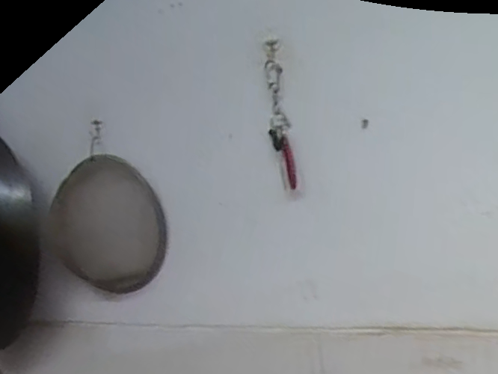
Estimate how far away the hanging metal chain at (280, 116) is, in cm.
67.3
